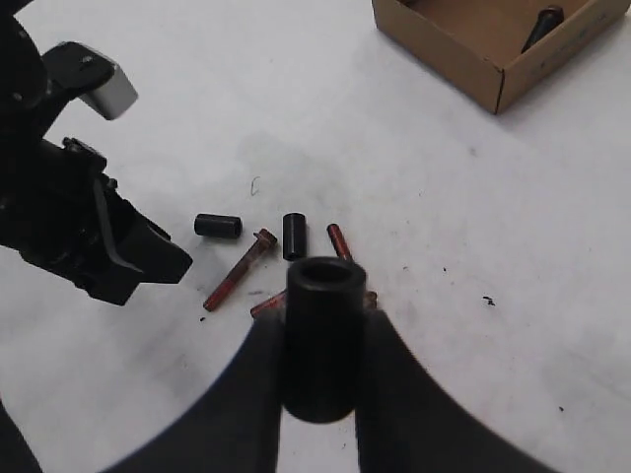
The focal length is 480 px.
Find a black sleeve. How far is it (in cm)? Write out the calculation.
Location: (323, 329)
Opposite edges: (320, 423), (327, 258)
Size in the image = sqrt((327 - 320)^2 + (423 - 258)^2) = 165 px
Physical size: about 3.7 cm
Depth = focal length * physical size / size in the image = 480 * 3.7 / 165 = 10.8 cm
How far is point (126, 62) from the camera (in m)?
0.51
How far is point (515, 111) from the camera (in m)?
0.39
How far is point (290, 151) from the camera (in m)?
0.42
